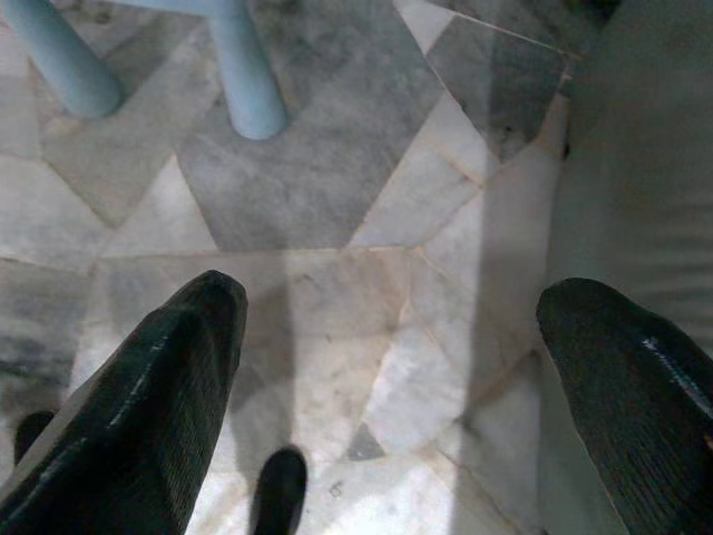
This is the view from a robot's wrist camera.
### How far away does the surface at (27, 76) sit from the point where this was shot?
Roughly 74.1 centimeters.

### Which object has the greater depth, the surface at (296, 372) or the surface at (530, 58)?
The surface at (530, 58).

### How far back from the lens is the surface at (691, 268)?
Roughly 36.7 centimeters.

### Estimate how far from the lens the surface at (619, 431) is.
Roughly 7.4 centimeters.

### Can you measure the surface at (469, 119) to the surface at (691, 268)?
Roughly 51.4 centimeters.

### What's the distance from my viewpoint to the surface at (78, 112)?
Roughly 71.5 centimeters.

### From where this photo was taken, how far away is the surface at (469, 119)?
Roughly 80.7 centimeters.

